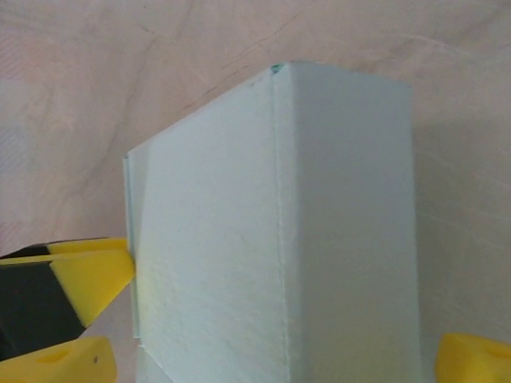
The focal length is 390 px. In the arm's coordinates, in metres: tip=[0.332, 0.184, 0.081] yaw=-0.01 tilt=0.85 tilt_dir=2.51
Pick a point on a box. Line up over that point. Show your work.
Box: pixel (282, 267)
Spot straight below the gripper: (402, 301)
Error right in the picture ~ 0.014 m (measured parallel to the ground, though from here the point appears left of the landing spot)
Error up in the picture ~ 0.024 m
Picture right, in the arm's axes = (cos(yaw), sin(yaw)) = (cos(-0.01), sin(-0.01)) = (1.000, -0.010)
Picture up, in the arm's axes = (-sin(yaw), cos(yaw)) = (0.010, 1.000)
Move = error right * picture right + error up * picture up = 0.014 * (1.000, -0.010) + 0.024 * (0.010, 1.000) = (0.014, 0.024) m
New position = tip + move = (0.332, 0.184) + (0.014, 0.024) = (0.346, 0.208) m
Distance to move = sqrt(0.014**2 + 0.024**2) = 0.028 m
Lined up before moving (within 0.02 m)? 0.028 >= 0.02, so no
